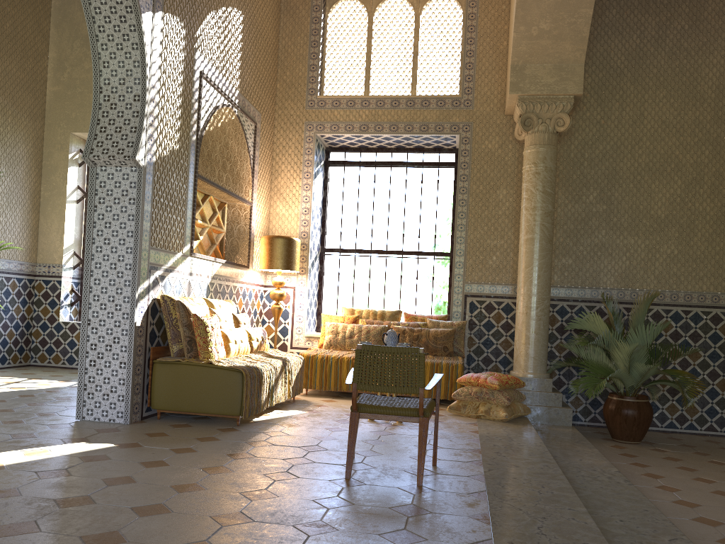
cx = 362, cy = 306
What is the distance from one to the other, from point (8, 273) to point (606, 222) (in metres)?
11.6

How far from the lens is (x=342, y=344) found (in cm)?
1140

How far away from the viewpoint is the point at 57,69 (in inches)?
524

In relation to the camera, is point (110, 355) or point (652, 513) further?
point (110, 355)

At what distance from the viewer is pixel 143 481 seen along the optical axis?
5190 mm

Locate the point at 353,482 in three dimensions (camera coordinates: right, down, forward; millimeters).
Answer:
(-77, 1535, 5480)

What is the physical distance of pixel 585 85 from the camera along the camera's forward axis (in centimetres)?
1158

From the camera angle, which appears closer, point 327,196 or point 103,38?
point 103,38

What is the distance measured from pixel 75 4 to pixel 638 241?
40.6 feet

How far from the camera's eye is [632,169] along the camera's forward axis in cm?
1142

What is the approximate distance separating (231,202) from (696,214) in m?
8.28

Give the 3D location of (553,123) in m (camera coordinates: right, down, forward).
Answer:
(3.27, -3.15, 10.75)

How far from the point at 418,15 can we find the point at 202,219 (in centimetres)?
611

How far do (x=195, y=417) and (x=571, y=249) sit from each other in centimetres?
734

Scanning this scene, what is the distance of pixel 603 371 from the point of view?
9552 millimetres

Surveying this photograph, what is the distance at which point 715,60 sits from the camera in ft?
36.8

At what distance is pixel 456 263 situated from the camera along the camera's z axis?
11887mm

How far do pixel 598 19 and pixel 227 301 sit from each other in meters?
8.48

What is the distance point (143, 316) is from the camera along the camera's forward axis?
7772 mm

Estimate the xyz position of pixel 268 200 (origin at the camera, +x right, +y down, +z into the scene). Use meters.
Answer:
(-1.86, -2.11, 12.40)

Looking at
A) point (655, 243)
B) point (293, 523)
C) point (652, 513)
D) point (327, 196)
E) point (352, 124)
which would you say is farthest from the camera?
point (327, 196)

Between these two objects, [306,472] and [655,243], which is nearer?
[306,472]

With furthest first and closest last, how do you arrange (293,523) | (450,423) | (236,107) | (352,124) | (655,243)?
(352,124) > (655,243) > (236,107) > (450,423) > (293,523)
